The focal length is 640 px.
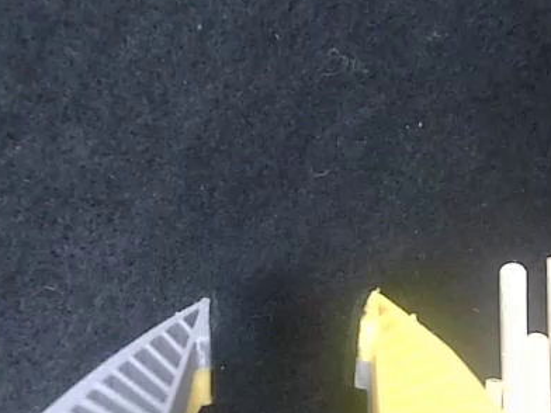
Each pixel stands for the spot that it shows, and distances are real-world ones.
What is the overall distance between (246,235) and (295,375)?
0.112 feet

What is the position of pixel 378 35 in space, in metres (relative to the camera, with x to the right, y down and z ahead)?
(0.023, -0.038, 0.144)

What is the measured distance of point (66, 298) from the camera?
142 mm

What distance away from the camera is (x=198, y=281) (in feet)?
0.469

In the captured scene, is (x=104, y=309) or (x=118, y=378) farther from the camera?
(x=104, y=309)

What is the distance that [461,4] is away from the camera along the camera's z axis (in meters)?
0.144

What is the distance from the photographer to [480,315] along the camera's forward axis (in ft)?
0.480

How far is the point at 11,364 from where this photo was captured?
14.2 cm

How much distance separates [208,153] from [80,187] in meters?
0.029

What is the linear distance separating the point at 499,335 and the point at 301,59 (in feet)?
0.255

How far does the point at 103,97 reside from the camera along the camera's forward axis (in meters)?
0.141

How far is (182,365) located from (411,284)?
0.199 ft

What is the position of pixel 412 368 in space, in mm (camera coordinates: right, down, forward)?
(23, 28, 108)

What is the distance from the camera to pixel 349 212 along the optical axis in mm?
144

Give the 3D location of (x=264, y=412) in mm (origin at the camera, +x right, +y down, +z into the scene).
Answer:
(-2, 47, 144)

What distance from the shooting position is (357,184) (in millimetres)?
144

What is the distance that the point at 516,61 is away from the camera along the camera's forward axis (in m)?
0.145

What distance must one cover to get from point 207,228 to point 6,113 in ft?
0.163

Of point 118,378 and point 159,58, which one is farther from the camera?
point 159,58

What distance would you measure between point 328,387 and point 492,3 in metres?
0.094

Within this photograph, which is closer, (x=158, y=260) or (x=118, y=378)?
(x=118, y=378)
